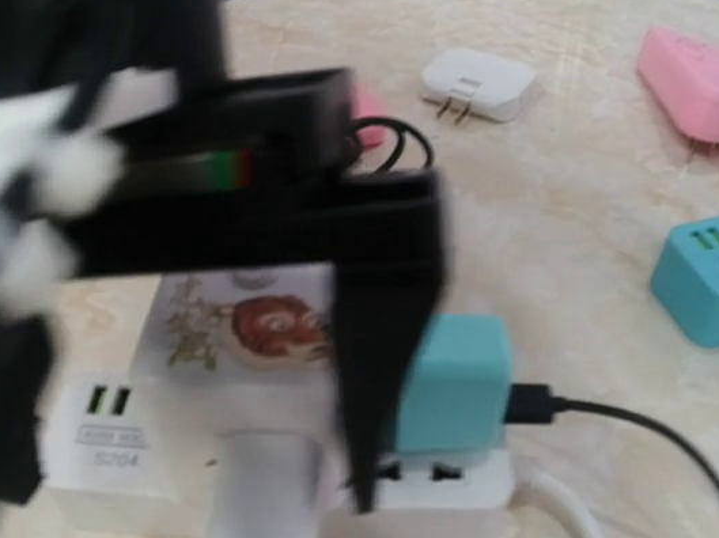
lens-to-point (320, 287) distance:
19.0 cm
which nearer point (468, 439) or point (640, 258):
point (468, 439)
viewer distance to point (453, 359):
19.2 cm
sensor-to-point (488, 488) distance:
21.0 cm
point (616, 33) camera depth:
51.4 cm
